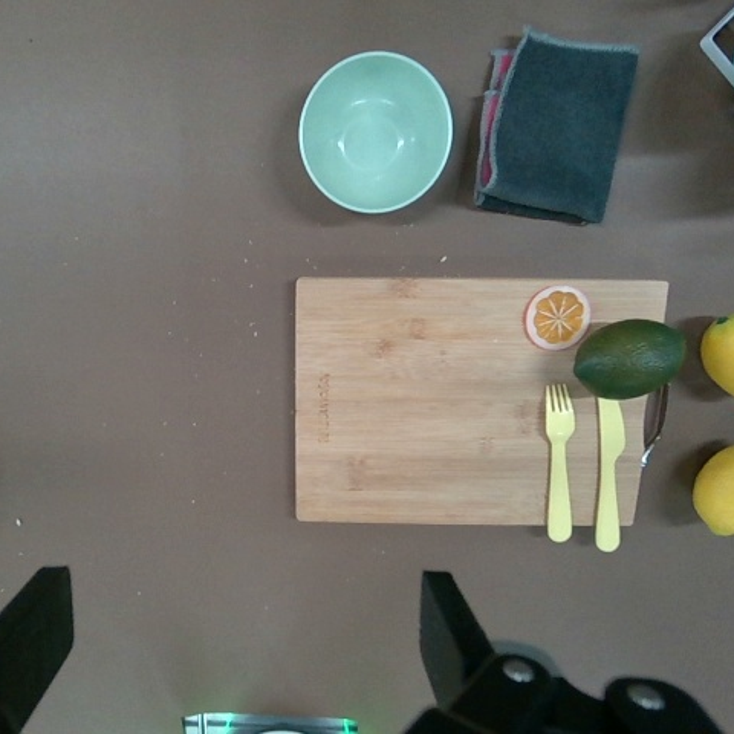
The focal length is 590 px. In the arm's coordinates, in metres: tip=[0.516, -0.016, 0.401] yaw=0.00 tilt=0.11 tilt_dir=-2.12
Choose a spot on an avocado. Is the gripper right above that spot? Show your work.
Avocado: pixel (629, 358)
Spot straight below the gripper: (299, 346)
Gap right in the picture ≈ 0.268 m
Gap up in the picture ≈ -0.001 m
Picture right, in the arm's axes = (cos(yaw), sin(yaw)) = (cos(0.00), sin(0.00)) = (1.000, 0.000)
Picture up, in the arm's axes = (-sin(yaw), cos(yaw)) = (0.000, 1.000)
Move = gap right × picture right + gap up × picture up = 0.268 × (1.000, 0.000) + (-0.001) × (0.000, 1.000) = (0.268, -0.001) m
Target = tip + move = (0.516, -0.016) + (0.268, -0.001) = (0.784, -0.017) m
Length of the move = √(0.268² + (-0.001)²) = 0.268 m
Lined up (within 0.02 m)? 0.268 ≥ 0.02, so no
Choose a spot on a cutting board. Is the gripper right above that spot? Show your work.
Cutting board: pixel (421, 378)
Spot straight below the gripper: (299, 346)
Gap right in the picture ≈ 0.112 m
Gap up in the picture ≈ -0.031 m
Picture right, in the arm's axes = (cos(yaw), sin(yaw)) = (cos(0.00), sin(0.00)) = (1.000, 0.000)
Picture up, in the arm's axes = (-sin(yaw), cos(yaw)) = (0.000, 1.000)
Move = gap right × picture right + gap up × picture up = 0.112 × (1.000, 0.000) + (-0.031) × (0.000, 1.000) = (0.112, -0.031) m
Target = tip + move = (0.516, -0.016) + (0.112, -0.031) = (0.628, -0.047) m
Length of the move = √(0.112² + (-0.031)²) = 0.116 m
Lined up (within 0.02 m)? 0.116 ≥ 0.02, so no
